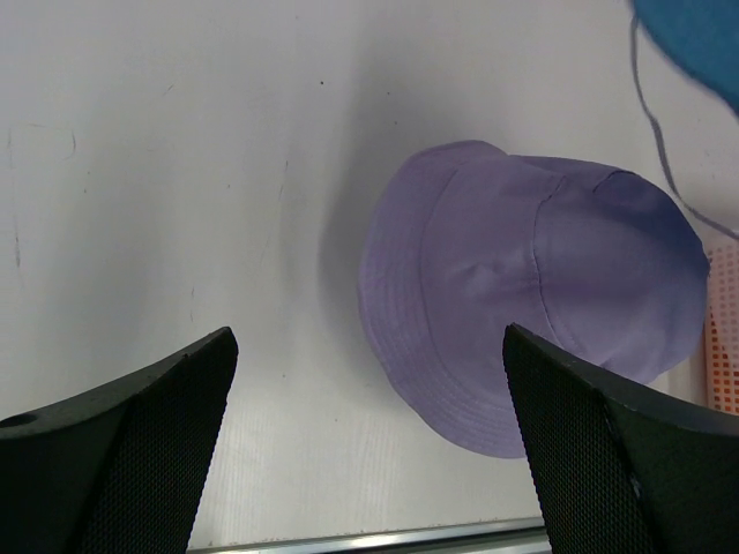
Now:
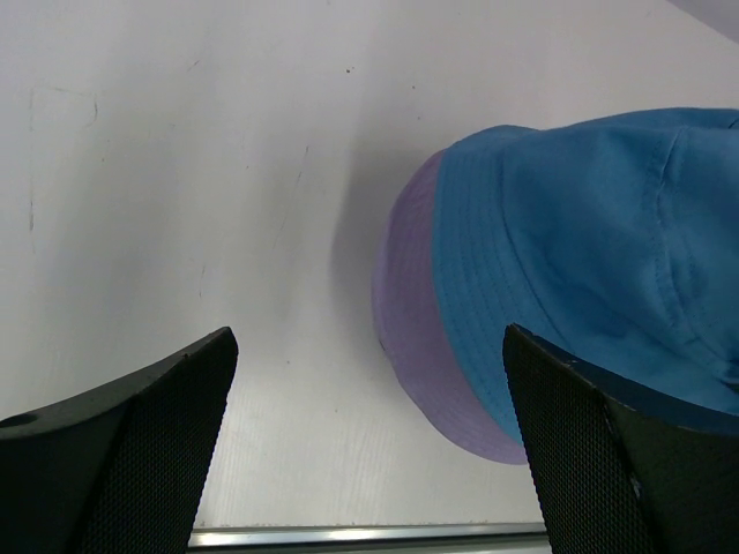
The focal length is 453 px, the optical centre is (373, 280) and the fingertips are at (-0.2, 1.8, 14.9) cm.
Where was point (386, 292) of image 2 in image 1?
[372, 299]
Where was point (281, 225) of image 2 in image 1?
[266, 240]
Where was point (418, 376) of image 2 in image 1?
[411, 379]
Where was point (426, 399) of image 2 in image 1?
[421, 402]
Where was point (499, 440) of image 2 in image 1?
[498, 436]
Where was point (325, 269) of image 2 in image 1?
[313, 280]
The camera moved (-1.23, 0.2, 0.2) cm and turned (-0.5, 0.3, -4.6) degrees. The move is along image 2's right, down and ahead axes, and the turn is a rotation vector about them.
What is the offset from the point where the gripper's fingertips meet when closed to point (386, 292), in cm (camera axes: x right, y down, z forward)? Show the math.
Match in image 1: (372, 299)
Lens distortion: small
Without the rotation = (372, 299) rotated by (0.5, -0.3, 4.6) degrees = (368, 295)
Shift in x = 368 − 386 = -18 px
Pixels from centre = 368 − 373 = -5 px
Depth = (focal length × move right − pixels from centre × move ahead) ÷ shift = (453 × (-1.23) − (-5) × 0.2) ÷ (-18) = (-557.19 − (-1)) ÷ (-18) = -556.19 ÷ (-18) = 30.9 cm
Right of the camera = (x − centre x) × depth ÷ focal length = (386 − 373) × 30.9 ÷ 453 = 0.9 cm
Down from the camera = (y − centre y) × depth ÷ focal length = (292 − 280) × 30.9 ÷ 453 = 0.8 cm
Offset = (right, down, depth) − fingertips = (0.9, 0.8, 30.9) − (-0.2, 1.8, 14.9) = (1.1, -1.0, 16.0) cm
Would closing now pinch that exact spot? no
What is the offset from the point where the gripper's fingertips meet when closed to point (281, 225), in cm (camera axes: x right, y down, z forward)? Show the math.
Match in image 1: (266, 240)
Lens distortion: small
Without the rotation = (266, 240) rotated by (0.5, -0.3, 4.6) degrees = (267, 227)
Shift in x = 267 − 281 = -14 px
Pixels from centre = 267 − 373 = -106 px
Depth = (focal length × move right − pixels from centre × move ahead) ÷ shift = (453 × (-1.23) − (-106) × 0.2) ÷ (-14) = (-557.19 − (-21.2)) ÷ (-14) = -535.99 ÷ (-14) = 38.3 cm
Right of the camera = (x − centre x) × depth ÷ focal length = (281 − 373) × 38.3 ÷ 453 = -7.8 cm
Down from the camera = (y − centre y) × depth ÷ focal length = (225 − 280) × 38.3 ÷ 453 = -4.7 cm
Offset = (right, down, depth) − fingertips = (-7.8, -4.7, 38.3) − (-0.2, 1.8, 14.9) = (-7.6, -6.5, 23.4) cm
Would closing now pinch that exact spot? no
